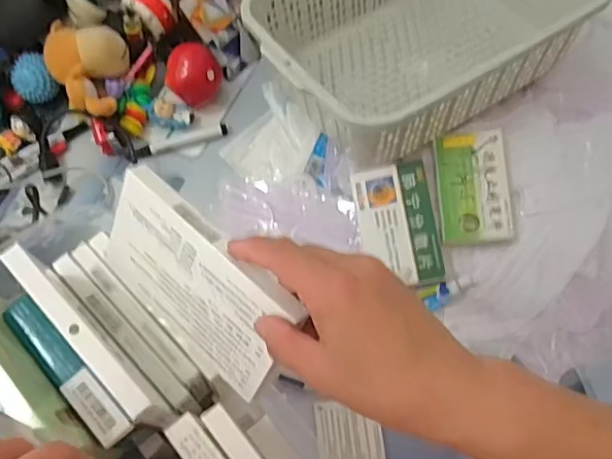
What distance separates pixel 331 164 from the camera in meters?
0.702

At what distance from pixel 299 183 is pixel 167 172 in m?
0.164

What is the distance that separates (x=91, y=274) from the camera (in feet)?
1.479

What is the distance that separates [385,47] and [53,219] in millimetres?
465

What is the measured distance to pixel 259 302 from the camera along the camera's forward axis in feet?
1.106

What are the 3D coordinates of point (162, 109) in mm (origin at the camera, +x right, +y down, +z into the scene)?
(-180, -147, 728)

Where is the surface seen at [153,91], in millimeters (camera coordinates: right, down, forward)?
(-201, -179, 764)

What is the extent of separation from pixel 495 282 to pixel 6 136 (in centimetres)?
61.2

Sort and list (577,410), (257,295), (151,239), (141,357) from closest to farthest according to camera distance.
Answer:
(577,410), (257,295), (151,239), (141,357)

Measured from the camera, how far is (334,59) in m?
0.758

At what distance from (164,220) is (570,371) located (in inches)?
18.77

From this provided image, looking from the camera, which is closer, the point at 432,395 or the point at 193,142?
the point at 432,395

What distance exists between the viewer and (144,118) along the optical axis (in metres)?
0.735

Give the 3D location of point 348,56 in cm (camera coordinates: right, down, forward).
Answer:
(5.3, -21.9, 76.2)

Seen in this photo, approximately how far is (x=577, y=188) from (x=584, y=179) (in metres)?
0.014

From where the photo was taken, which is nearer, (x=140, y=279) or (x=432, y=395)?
(x=432, y=395)

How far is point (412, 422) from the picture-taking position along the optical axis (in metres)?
0.266

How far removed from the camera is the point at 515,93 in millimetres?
695

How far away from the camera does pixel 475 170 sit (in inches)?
25.12

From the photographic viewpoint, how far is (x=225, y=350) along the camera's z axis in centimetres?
36.6

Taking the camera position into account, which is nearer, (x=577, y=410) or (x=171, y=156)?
(x=577, y=410)

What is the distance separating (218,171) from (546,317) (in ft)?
1.346

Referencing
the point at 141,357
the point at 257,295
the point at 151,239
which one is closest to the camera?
the point at 257,295
